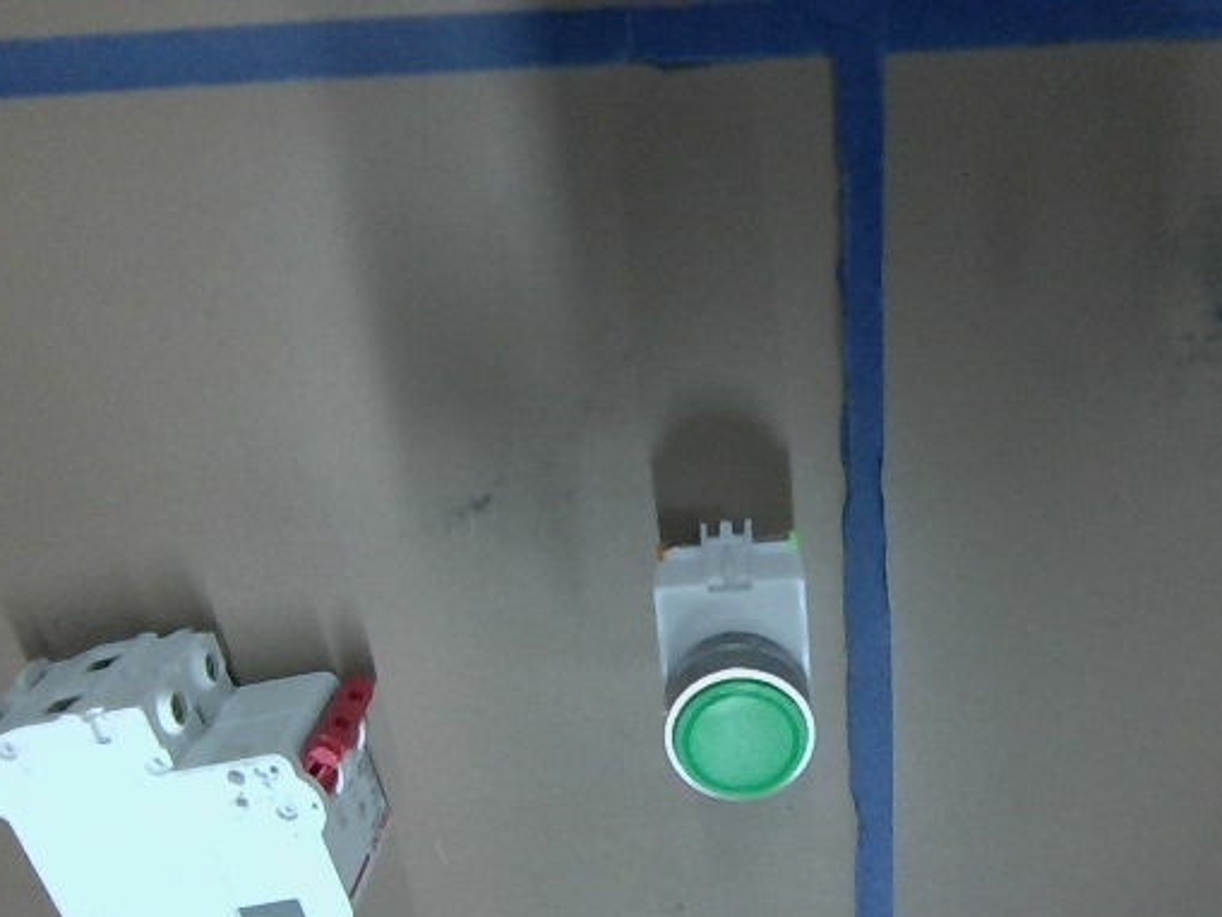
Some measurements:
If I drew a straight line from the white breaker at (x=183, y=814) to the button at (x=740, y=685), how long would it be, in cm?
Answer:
about 12.1 centimetres
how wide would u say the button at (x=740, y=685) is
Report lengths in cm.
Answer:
about 2.5 centimetres
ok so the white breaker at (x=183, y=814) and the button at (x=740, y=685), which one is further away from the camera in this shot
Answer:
the white breaker
